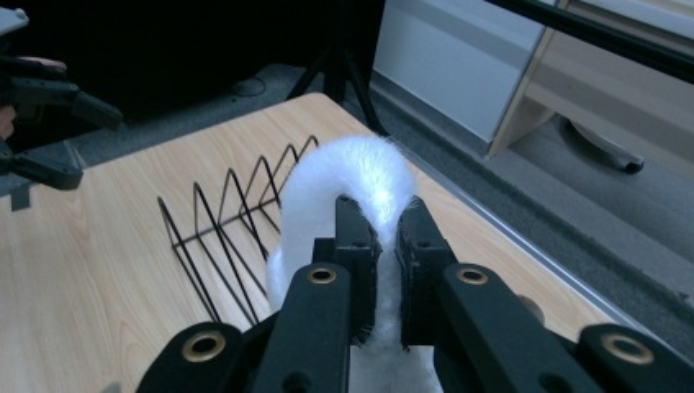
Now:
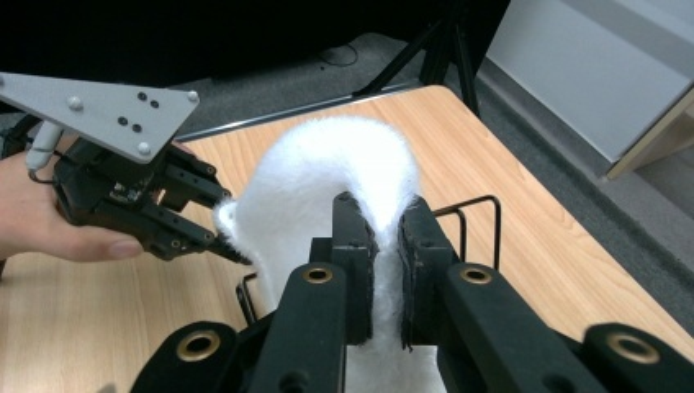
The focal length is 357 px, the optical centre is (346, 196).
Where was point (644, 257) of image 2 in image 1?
[523, 213]
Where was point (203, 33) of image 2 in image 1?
[111, 81]
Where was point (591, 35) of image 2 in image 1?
[449, 44]
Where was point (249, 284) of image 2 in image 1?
[179, 249]
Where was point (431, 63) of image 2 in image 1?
[330, 83]
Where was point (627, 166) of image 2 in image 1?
[500, 143]
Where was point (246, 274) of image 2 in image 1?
[176, 244]
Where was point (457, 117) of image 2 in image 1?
[332, 113]
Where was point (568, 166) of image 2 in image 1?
[458, 151]
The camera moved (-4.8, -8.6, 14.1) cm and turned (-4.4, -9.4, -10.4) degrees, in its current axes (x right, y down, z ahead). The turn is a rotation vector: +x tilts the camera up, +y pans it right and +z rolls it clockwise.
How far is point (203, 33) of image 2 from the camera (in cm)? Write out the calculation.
Match in image 1: (111, 81)
Lens distortion: small
With the camera's turn undone = (111, 81) rotated by (4.4, 9.4, 10.4) degrees = (206, 27)
Shift in y = 27 − 33 = -6 px, too small to triangulate
Depth by eye ≈ 124.6 cm
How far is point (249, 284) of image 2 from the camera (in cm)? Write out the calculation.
Match in image 1: (179, 249)
Lens distortion: small
With the camera's turn undone = (179, 249) rotated by (4.4, 9.4, 10.4) degrees = (242, 195)
Shift in y = 195 − 284 = -89 px
Pixels from centre = 195 − 196 = -1 px
Depth = (focal length × move down − pixels from centre × move ahead) / shift = (357 × (-8.6) − (-1) × 14.1) / (-89) = (-3070.2 − (-14.1)) / (-89) = -3056.1 / (-89) = 34.3 cm
